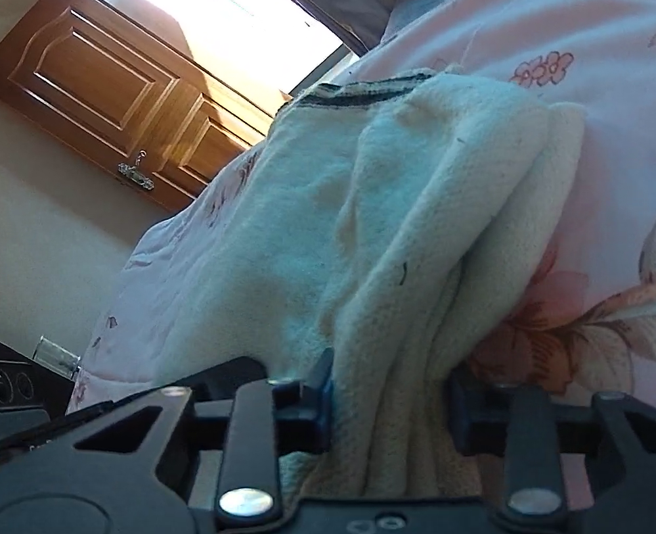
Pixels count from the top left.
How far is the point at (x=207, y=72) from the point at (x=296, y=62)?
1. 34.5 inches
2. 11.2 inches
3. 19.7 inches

1. 34.5 inches

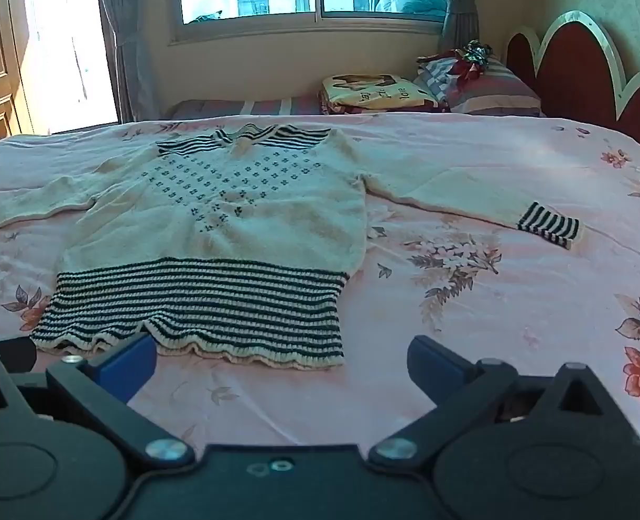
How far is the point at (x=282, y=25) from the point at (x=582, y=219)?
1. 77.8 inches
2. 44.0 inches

1. 77.8 inches

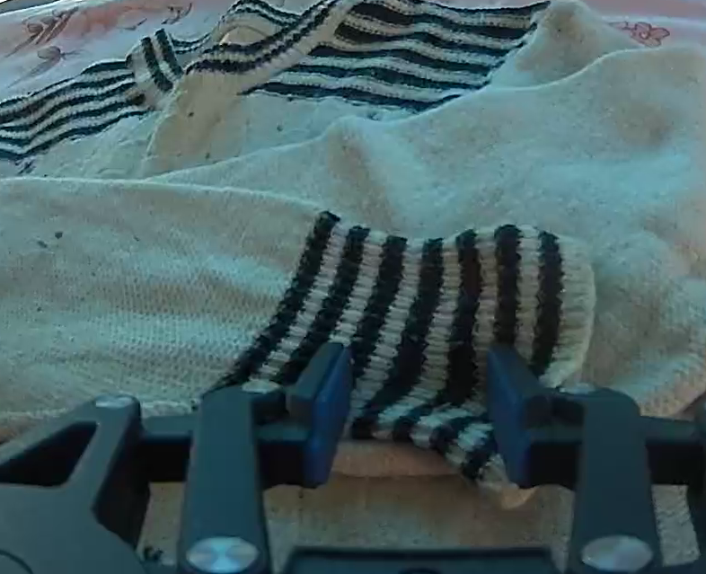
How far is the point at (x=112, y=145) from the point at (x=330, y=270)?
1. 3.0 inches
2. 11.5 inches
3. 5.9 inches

3. 5.9 inches

